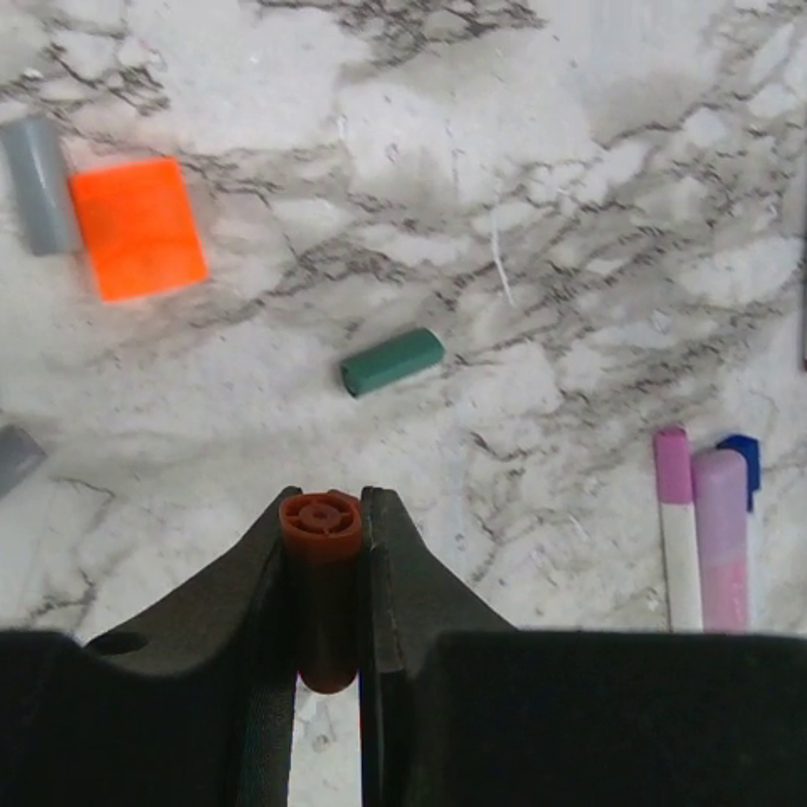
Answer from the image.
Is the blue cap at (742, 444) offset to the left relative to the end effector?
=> No.
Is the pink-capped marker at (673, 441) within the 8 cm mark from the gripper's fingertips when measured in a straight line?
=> No.
